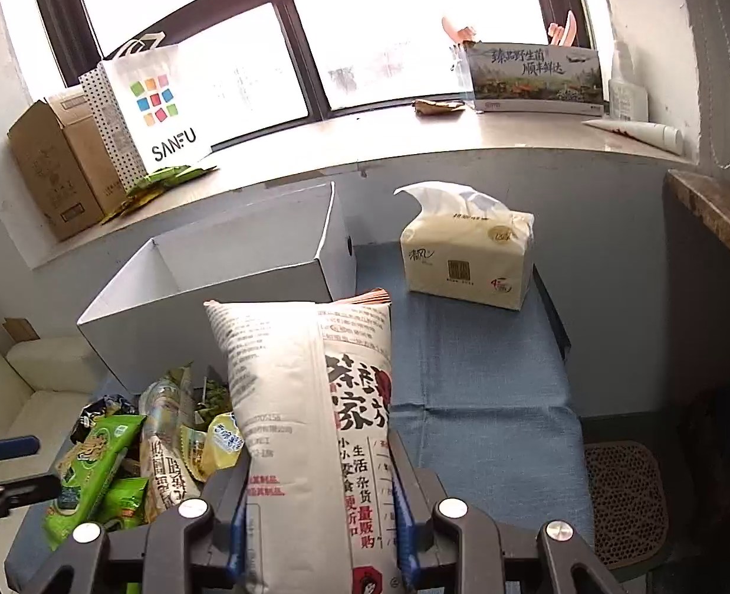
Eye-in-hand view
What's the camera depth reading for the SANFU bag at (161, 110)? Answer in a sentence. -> I'd say 793 millimetres.
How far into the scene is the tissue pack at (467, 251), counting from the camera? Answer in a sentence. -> I'd say 353 millimetres.
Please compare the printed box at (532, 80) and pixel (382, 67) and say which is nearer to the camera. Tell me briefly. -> Looks like the printed box at (532, 80).
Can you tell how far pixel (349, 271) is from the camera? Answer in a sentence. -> That's 412 millimetres.
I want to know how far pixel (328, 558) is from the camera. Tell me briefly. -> Estimated at 67 millimetres.
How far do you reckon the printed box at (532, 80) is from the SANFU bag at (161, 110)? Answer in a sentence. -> It's about 911 millimetres.
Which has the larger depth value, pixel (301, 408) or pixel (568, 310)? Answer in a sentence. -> The farther one is pixel (568, 310).
